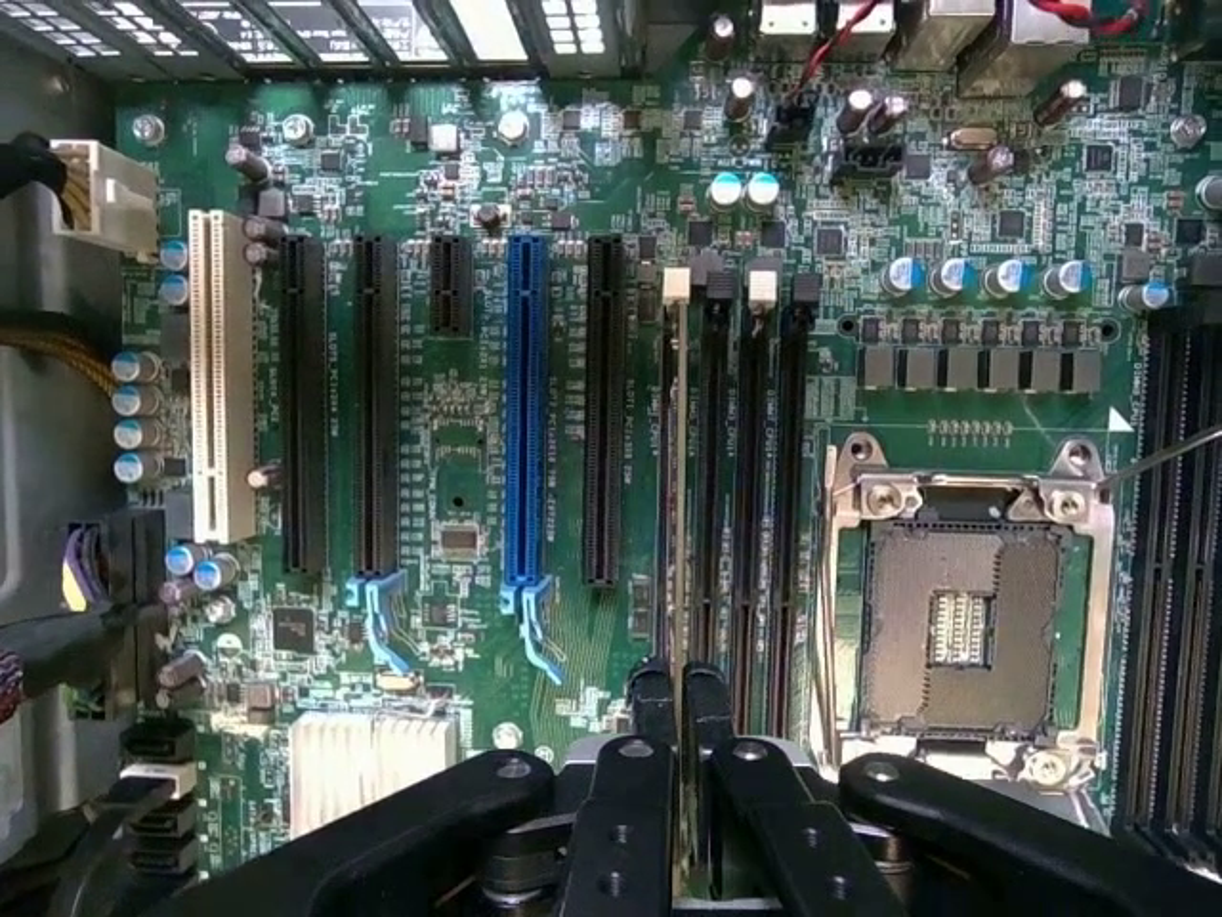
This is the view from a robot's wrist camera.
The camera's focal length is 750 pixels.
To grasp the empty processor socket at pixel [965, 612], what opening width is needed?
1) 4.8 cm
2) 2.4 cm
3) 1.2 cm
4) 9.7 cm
1
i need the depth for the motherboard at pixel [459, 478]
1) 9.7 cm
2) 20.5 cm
2
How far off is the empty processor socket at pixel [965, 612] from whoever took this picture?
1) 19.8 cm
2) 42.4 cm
1
